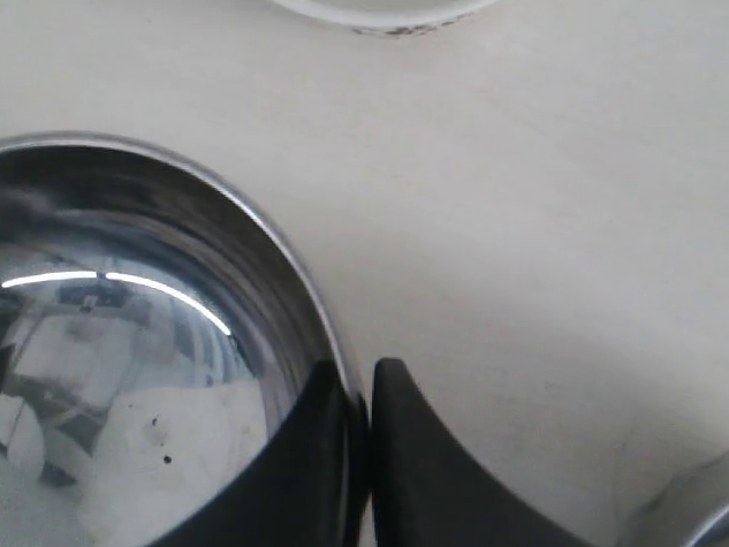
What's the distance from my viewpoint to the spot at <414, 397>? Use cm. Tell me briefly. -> 9.9 cm.
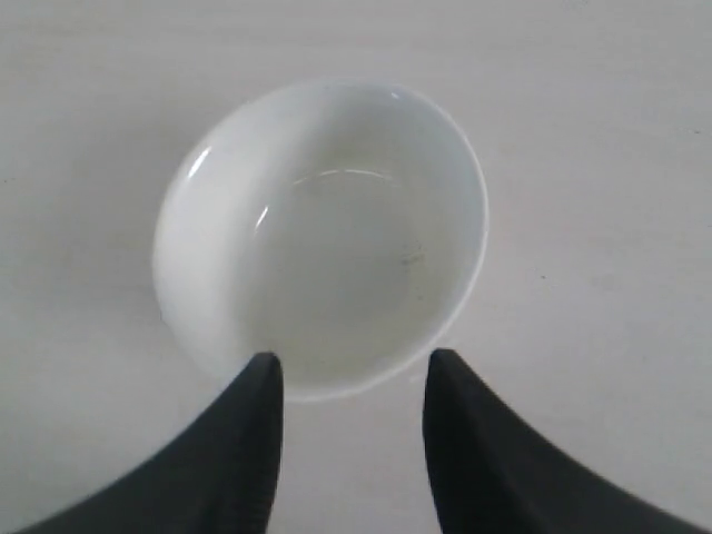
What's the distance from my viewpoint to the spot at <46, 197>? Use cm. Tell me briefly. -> 31.1 cm.
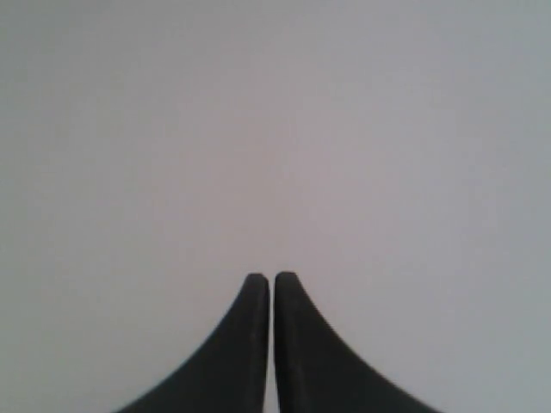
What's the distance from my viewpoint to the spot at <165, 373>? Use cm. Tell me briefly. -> 28.9 cm.
